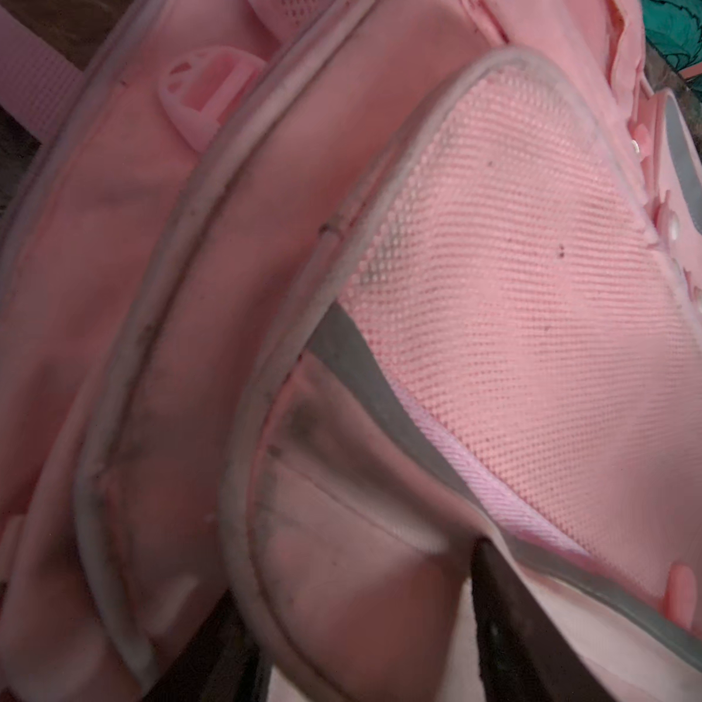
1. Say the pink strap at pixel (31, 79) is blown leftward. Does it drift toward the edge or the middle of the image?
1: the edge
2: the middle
1: the edge
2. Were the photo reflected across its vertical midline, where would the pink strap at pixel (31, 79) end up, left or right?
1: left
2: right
2: right
